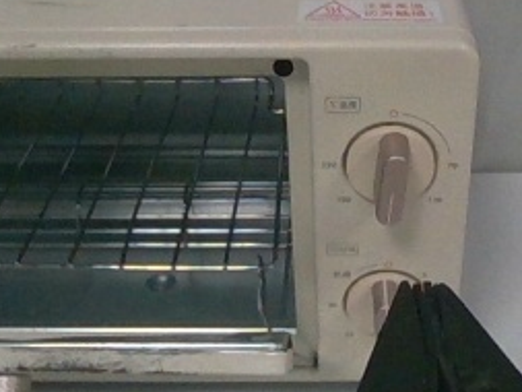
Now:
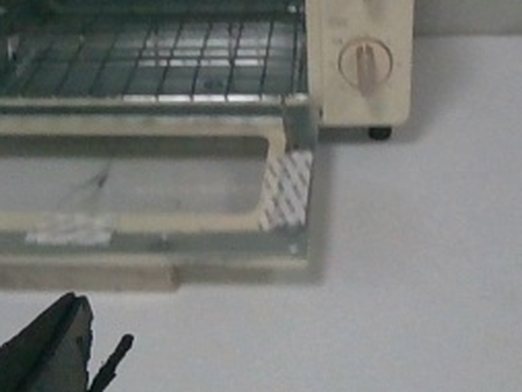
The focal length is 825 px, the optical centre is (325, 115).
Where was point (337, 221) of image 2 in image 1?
hidden
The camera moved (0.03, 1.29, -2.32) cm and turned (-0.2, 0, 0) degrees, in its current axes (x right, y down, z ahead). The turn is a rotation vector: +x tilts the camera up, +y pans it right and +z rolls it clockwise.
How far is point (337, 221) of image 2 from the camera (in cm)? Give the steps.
Same point in image 1: hidden, so can't triangulate
Depth ≈ 55.2 cm
